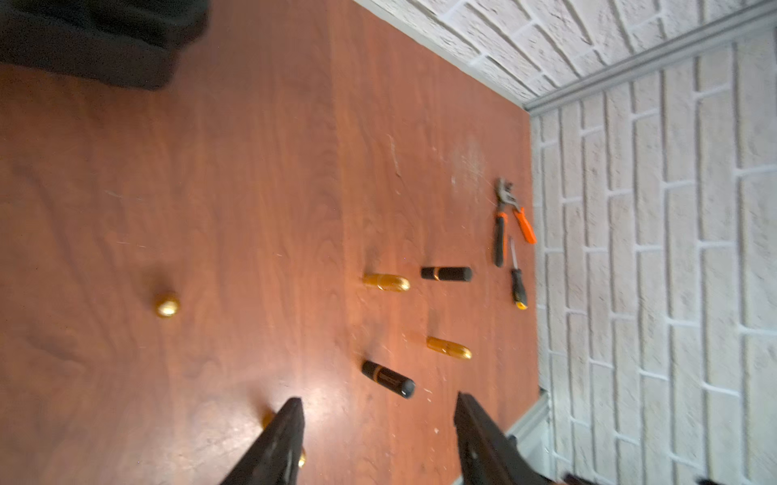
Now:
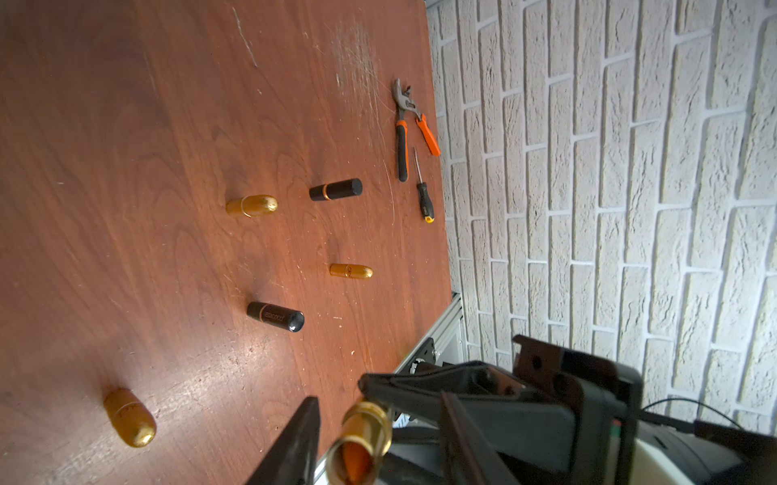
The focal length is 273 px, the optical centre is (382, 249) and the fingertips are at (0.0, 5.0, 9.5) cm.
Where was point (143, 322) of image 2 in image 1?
[297, 361]
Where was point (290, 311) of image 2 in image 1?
[402, 377]
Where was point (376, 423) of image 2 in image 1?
out of view
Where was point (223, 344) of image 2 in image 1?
[340, 394]
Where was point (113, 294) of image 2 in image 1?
[286, 336]
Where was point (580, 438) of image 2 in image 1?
out of view
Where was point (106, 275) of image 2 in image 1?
[285, 321]
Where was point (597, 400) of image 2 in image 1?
out of view
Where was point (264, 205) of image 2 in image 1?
[398, 284]
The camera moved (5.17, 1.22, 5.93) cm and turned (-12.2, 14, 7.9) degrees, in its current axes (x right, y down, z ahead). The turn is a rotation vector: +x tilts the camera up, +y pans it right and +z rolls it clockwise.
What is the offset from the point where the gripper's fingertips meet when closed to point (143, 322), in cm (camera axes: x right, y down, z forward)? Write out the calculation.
Same point in image 1: (297, 361)
Lens distortion: small
Corrected for the turn = (297, 361) rotated by (12.2, -14, -7.9) degrees = (239, 321)
Shift in x = 239 - 143 = 96 px
Pixels from centre = 239 - 382 = -143 px
Depth = (focal length × move right - pixels from centre × move ahead) / shift = (273 × 5.17 - (-143) × 5.93) / 96 = (1411.41 - (-847.99)) / 96 = 2259.4 / 96 = 23.5 cm
Right of the camera ≈ -20.7 cm
Down from the camera ≈ 5.9 cm
From the fingertips = (right, down, depth) - fingertips = (-20.7, 5.9, 23.5) - (0.0, 5.0, 9.5) = (-20.7, 0.9, 14.0) cm
Between the fingers? no
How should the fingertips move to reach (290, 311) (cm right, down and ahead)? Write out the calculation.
Same point in image 1: (402, 377)
Lens distortion: small
Corrected for the turn = (402, 377) rotated by (12.2, -14, -7.9) degrees = (348, 313)
Shift in x = 348 - 290 = 58 px
Pixels from centre = 348 - 382 = -34 px
Depth = (focal length × move right - pixels from centre × move ahead) / shift = (273 × 5.17 - (-34) × 5.93) / 58 = (1411.41 - (-201.62)) / 58 = 1613.03 / 58 = 27.8 cm
Right of the camera ≈ -9.4 cm
Down from the camera ≈ 5.9 cm
From the fingertips = (right, down, depth) - fingertips = (-9.4, 5.9, 27.8) - (0.0, 5.0, 9.5) = (-9.4, 0.9, 18.3) cm
Between the fingers? no
